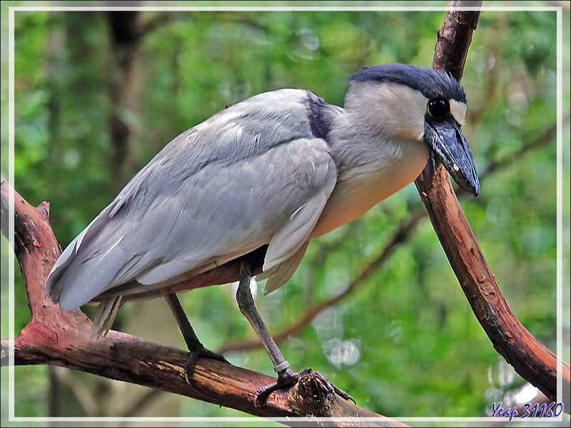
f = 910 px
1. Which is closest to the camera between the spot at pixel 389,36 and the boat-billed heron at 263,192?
the boat-billed heron at 263,192
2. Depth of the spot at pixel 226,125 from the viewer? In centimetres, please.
~82.1 cm
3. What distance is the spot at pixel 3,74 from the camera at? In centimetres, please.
~99.1 cm
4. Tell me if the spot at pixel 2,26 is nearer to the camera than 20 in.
no
